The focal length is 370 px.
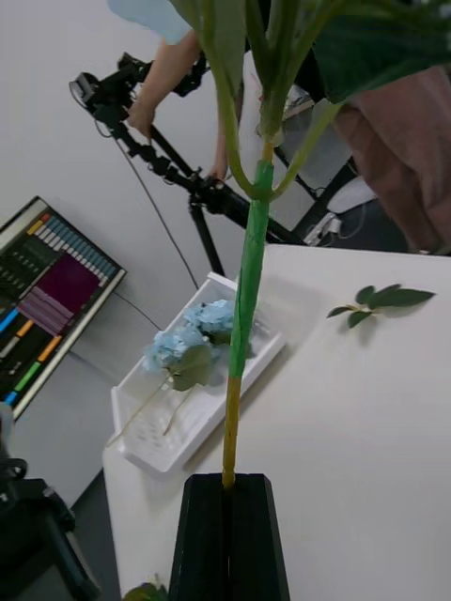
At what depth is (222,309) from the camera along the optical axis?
0.762 meters

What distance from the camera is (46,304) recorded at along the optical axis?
1889 millimetres

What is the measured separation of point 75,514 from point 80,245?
1.810 m

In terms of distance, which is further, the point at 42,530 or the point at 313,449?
the point at 313,449

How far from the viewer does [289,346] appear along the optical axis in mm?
686

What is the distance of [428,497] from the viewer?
1.204 ft

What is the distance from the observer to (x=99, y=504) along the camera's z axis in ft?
7.591

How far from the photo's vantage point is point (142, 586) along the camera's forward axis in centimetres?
54.5

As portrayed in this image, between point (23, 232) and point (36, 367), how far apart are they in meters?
0.692

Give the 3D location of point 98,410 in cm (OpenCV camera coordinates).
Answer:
(-80.9, 72.1, 243.0)

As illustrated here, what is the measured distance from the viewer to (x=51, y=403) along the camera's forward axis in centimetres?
228.8

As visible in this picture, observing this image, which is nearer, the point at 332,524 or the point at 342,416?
the point at 332,524

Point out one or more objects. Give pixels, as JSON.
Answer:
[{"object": "stem", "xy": [247, 281]}]

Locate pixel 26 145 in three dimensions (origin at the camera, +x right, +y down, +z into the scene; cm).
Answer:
(-101.7, -82.3, 191.7)

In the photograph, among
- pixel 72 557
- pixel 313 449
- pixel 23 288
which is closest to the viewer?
pixel 72 557

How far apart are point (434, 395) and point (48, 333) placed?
1837 mm

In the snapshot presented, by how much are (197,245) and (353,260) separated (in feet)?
5.746

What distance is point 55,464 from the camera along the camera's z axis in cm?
241.6
